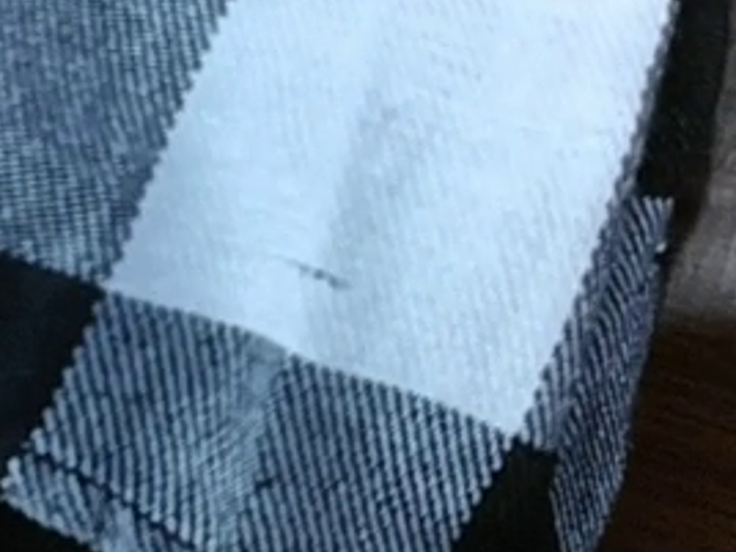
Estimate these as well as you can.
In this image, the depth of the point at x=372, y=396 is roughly 3 in.
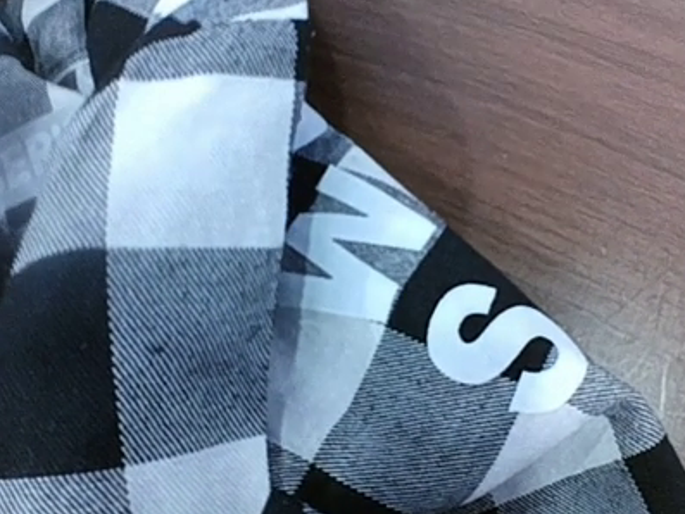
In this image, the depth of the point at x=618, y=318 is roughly 6 in.
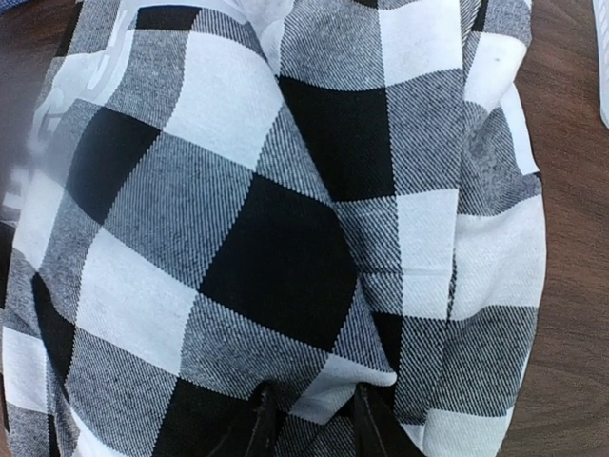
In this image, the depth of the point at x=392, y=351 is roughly 3 in.
